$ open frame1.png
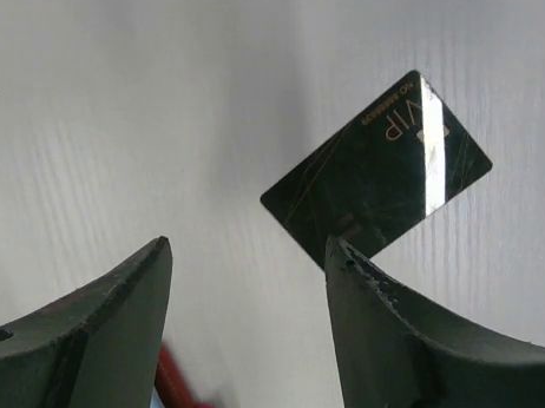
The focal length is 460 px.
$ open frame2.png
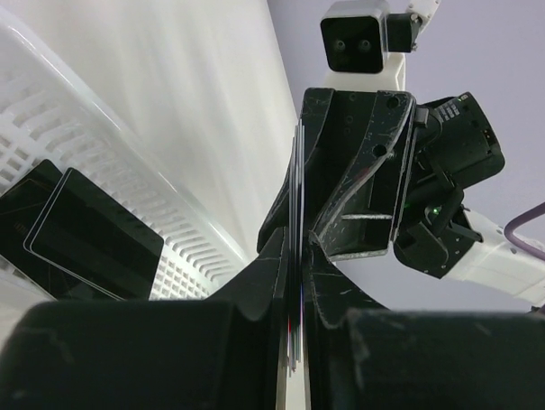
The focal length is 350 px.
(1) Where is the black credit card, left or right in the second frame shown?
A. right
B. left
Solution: B.
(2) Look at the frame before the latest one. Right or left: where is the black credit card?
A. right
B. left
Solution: A.
